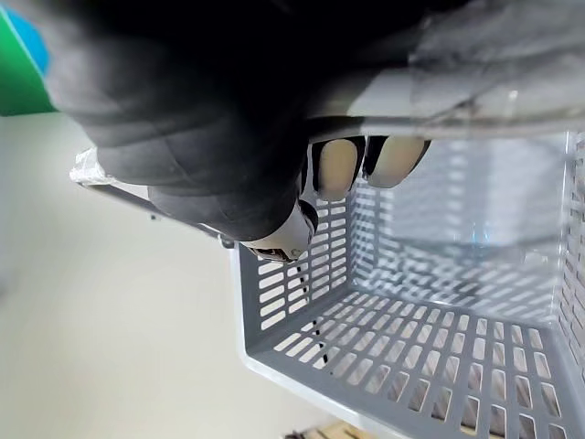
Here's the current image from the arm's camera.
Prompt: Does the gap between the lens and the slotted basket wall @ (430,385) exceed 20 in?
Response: no

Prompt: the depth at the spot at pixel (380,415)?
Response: 8.1 in

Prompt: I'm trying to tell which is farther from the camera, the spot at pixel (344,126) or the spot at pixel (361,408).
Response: the spot at pixel (361,408)

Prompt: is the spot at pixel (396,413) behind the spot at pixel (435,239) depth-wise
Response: no

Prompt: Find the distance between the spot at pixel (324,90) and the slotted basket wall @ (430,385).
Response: 9.8 in

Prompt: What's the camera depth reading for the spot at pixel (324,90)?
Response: 2.4 in

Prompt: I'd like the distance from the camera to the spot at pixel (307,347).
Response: 11.2 in

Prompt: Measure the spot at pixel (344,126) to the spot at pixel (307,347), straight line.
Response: 10.2 in

